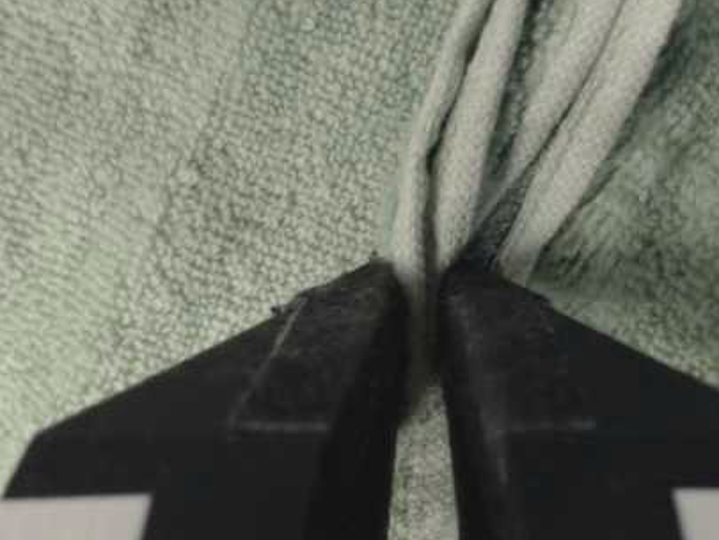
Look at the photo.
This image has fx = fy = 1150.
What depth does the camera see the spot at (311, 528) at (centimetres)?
7.7 centimetres.
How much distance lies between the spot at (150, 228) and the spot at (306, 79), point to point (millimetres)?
30 millimetres.
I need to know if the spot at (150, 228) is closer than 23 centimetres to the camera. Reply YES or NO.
YES.
